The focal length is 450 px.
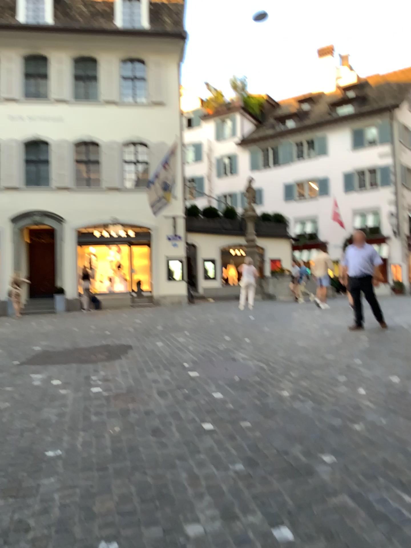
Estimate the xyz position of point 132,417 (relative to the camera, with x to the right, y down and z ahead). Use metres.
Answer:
(-0.63, 1.31, 3.93)

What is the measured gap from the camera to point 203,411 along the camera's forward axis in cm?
408

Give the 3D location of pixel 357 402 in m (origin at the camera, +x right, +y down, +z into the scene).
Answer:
(1.44, 1.27, 4.24)

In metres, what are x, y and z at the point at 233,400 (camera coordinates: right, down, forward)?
(0.28, 1.29, 4.38)

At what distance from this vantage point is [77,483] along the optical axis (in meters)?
2.74

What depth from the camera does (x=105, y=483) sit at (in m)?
2.74

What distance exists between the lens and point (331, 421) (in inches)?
149

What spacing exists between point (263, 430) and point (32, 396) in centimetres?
246

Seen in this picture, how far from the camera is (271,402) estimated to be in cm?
430

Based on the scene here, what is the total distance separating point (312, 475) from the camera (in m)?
2.87

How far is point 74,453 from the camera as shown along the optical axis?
318cm

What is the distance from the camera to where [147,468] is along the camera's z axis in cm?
294

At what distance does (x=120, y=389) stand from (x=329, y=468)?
8.20 ft

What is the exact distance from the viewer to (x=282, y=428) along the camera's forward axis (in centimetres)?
366
